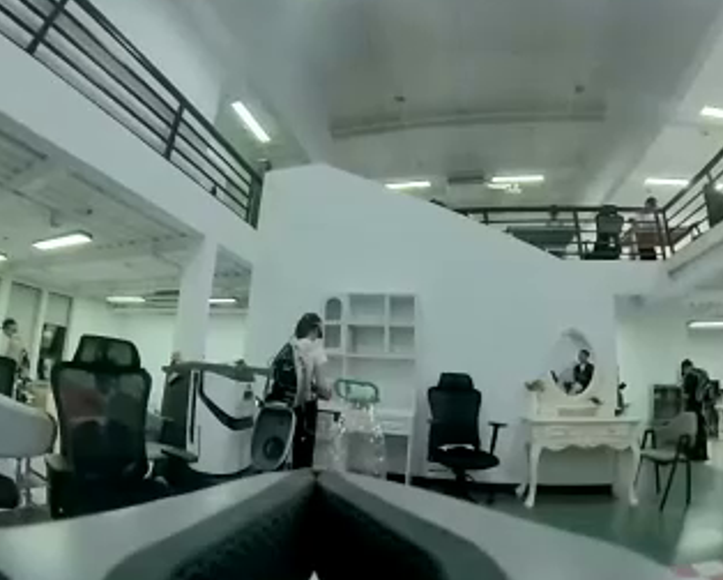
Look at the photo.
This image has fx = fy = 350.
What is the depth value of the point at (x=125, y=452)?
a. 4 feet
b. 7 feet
a

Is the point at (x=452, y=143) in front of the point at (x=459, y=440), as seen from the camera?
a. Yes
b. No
b

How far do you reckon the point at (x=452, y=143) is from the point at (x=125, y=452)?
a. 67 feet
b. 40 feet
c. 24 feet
c

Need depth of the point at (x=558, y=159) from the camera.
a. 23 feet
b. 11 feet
a

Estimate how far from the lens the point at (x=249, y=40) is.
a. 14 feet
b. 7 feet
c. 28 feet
a

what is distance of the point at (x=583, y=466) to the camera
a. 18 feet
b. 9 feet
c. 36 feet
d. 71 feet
b

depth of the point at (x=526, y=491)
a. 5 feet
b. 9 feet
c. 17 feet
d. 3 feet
b

